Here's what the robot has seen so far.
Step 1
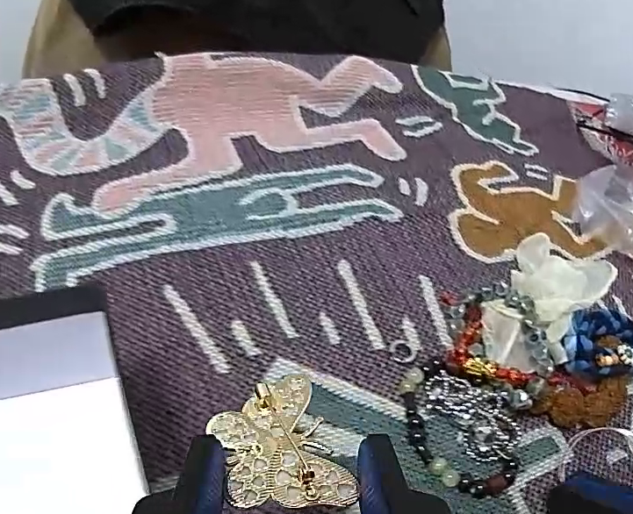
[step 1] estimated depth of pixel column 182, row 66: 38.5 cm
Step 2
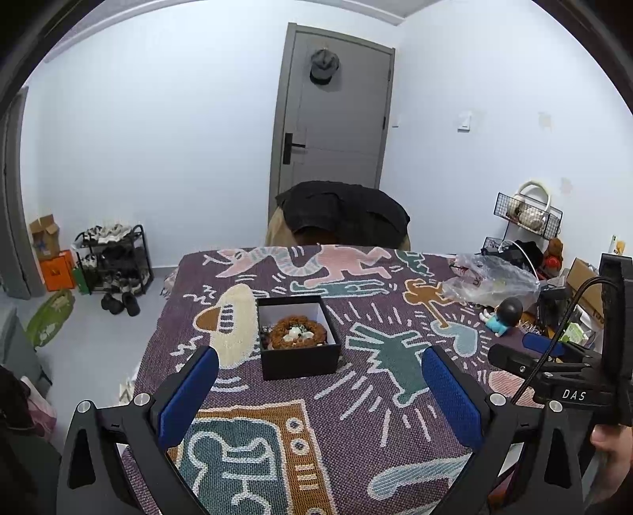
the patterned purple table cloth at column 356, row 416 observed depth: 26.7 cm
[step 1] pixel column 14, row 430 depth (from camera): 18.9 cm
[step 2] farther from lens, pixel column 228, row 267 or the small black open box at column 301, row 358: Pixel column 228, row 267
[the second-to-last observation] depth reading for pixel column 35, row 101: 35.1 cm
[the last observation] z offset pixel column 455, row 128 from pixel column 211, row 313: 59.7 cm
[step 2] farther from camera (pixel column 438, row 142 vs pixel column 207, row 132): Pixel column 207, row 132
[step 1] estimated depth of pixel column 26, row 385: 19.7 cm
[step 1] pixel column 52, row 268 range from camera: 26.2 cm
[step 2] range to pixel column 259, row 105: 135.4 cm
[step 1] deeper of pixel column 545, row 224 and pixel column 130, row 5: Pixel column 130, row 5
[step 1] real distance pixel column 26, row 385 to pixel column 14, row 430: 1.9 cm
